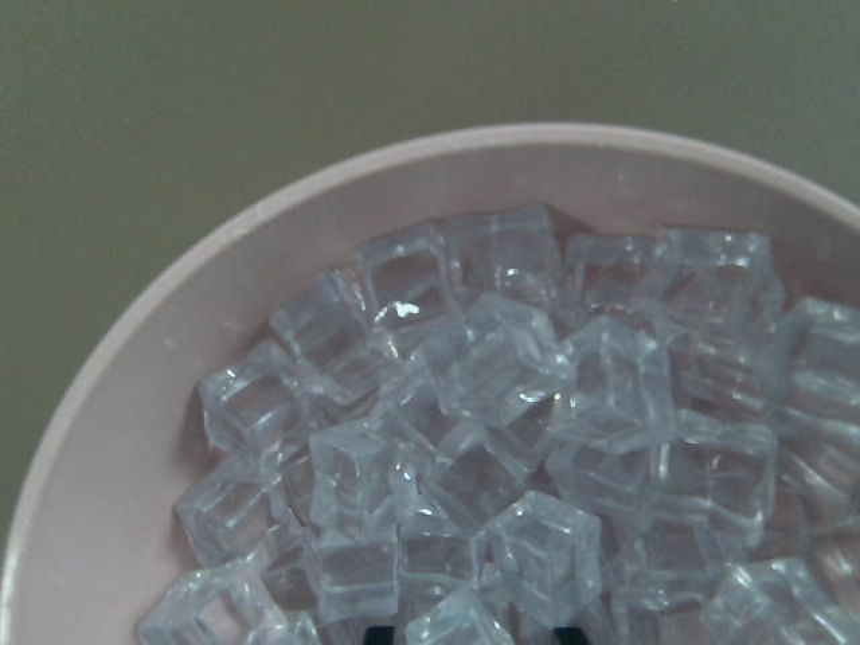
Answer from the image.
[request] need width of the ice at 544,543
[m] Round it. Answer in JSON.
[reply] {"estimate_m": 0.03}
